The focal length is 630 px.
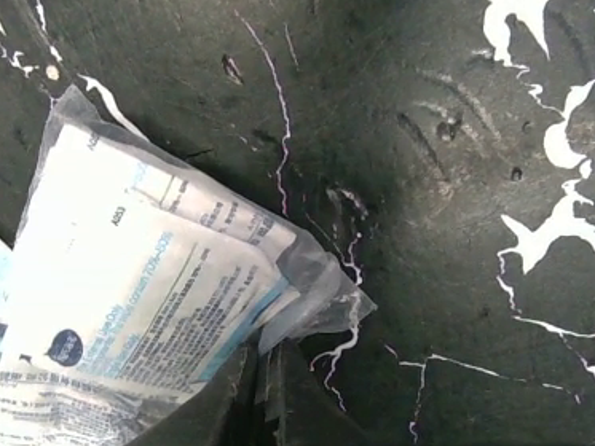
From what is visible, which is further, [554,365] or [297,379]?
[554,365]

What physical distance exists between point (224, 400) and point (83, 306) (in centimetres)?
5.4

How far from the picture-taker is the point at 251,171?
135 millimetres

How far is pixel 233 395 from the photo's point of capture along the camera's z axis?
0.346ft

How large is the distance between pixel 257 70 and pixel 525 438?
0.109 m

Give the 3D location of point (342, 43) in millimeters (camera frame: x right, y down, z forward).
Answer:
(9, -34, 125)

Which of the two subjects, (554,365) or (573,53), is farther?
(554,365)

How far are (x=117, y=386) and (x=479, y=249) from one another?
3.58 inches

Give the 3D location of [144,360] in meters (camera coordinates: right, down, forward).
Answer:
(-0.036, 0.033, 0.145)

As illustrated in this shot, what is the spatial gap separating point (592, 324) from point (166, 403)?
0.103 meters

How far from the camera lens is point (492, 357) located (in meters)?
0.145

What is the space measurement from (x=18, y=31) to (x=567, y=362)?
0.458 ft

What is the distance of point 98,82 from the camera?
0.428 ft

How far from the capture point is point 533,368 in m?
0.146

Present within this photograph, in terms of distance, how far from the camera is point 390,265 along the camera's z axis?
14.0 cm

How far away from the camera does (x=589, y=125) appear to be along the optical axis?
4.98 inches

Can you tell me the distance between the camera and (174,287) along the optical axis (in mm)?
137

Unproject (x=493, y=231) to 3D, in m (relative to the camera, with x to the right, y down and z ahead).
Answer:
(0.042, 0.002, 0.135)

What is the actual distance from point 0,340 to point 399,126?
105 millimetres

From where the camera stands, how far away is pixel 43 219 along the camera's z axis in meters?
0.133

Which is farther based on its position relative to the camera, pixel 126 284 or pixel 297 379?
pixel 126 284
